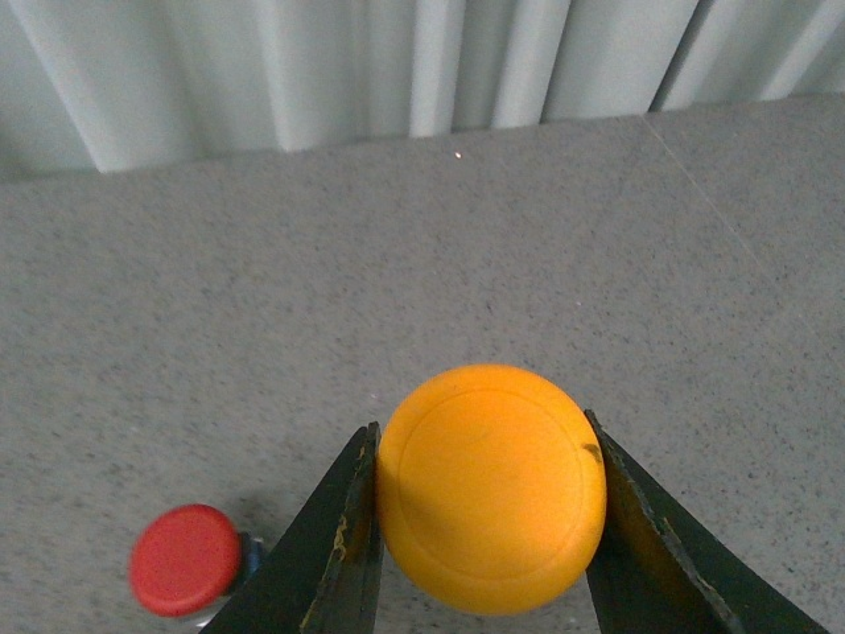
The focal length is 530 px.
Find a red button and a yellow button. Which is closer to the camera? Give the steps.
Red button: at (186, 555), depth ≈ 18.7 cm
Yellow button: at (491, 494), depth ≈ 8.1 cm
Compare the depths: 8.1 < 18.7
Answer: yellow button
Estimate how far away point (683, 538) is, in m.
0.07
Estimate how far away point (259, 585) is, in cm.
6.2
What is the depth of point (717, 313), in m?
0.36
